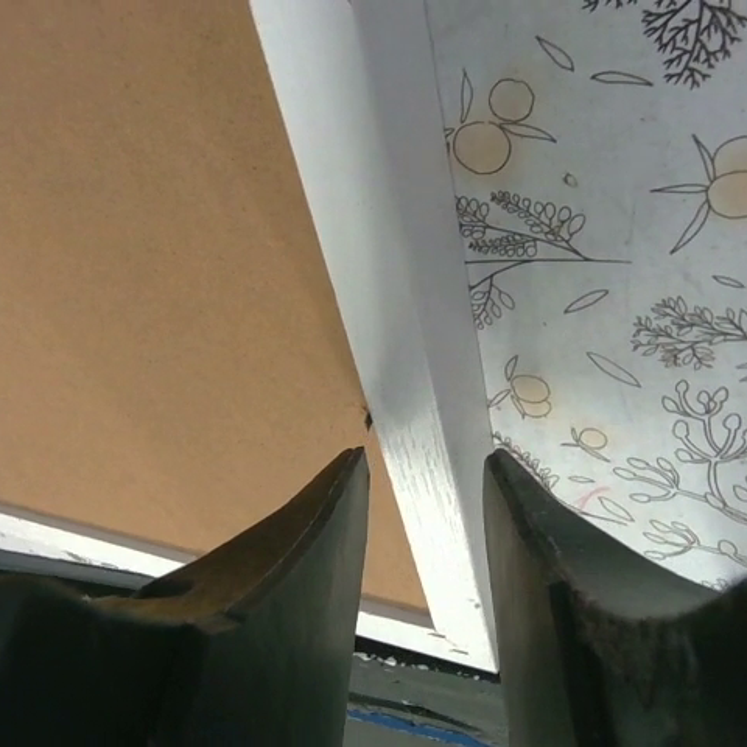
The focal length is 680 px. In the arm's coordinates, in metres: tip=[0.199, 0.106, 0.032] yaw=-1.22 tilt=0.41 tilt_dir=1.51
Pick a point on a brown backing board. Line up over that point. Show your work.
Brown backing board: pixel (52, 333)
Where the gripper would land: (432, 449)
Gap right in the image ≈ -0.115 m
Gap up in the image ≈ 0.000 m
Image right, in the arm's axes = (cos(yaw), sin(yaw)) = (cos(-1.22), sin(-1.22)) = (0.344, -0.939)
Image up, in the arm's axes = (-sin(yaw), cos(yaw)) = (0.939, 0.344)
Move = gap right * image right + gap up * image up = -0.115 * (0.344, -0.939) + 0.000 * (0.939, 0.344) = (-0.040, 0.108) m
New position = tip + move = (0.199, 0.106) + (-0.040, 0.108) = (0.159, 0.214) m
Distance to move = sqrt((-0.040)^2 + 0.108^2) = 0.115 m
Lined up before moving (within 0.02 m)? 0.115 >= 0.02, so no
